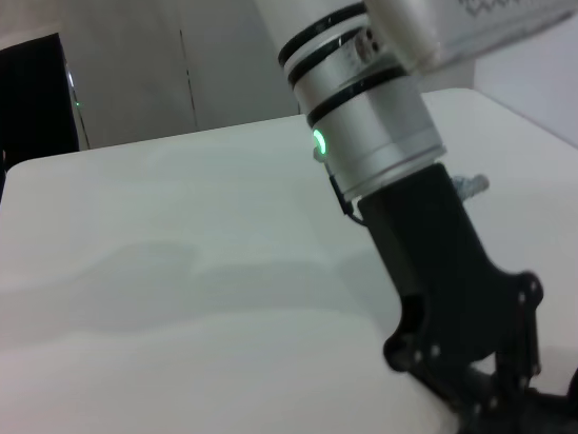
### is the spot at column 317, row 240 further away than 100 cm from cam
No.

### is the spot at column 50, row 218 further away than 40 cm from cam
Yes.

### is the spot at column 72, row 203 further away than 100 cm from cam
No.

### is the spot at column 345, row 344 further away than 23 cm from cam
Yes.

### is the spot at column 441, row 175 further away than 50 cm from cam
No.

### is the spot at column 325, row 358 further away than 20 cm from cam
Yes.

